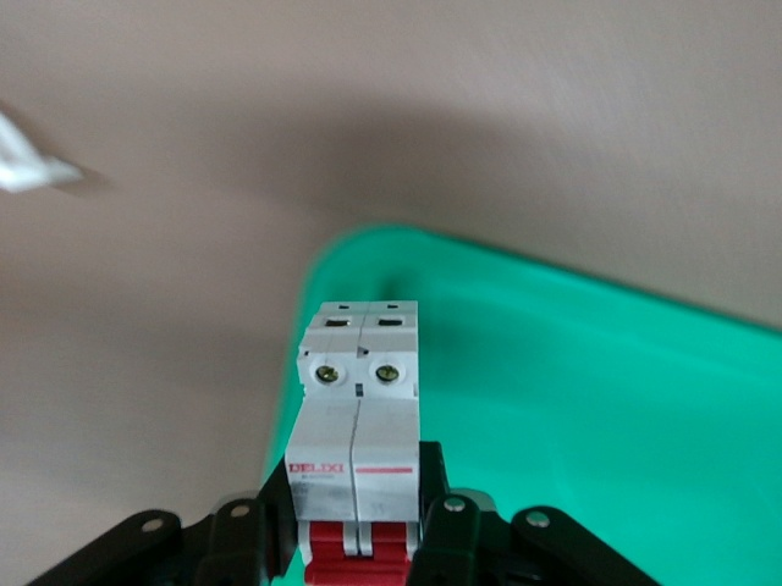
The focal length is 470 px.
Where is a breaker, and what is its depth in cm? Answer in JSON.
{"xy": [351, 454], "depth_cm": 12.8}
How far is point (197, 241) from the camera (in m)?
0.21
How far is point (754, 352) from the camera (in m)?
0.18
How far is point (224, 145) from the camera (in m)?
0.20
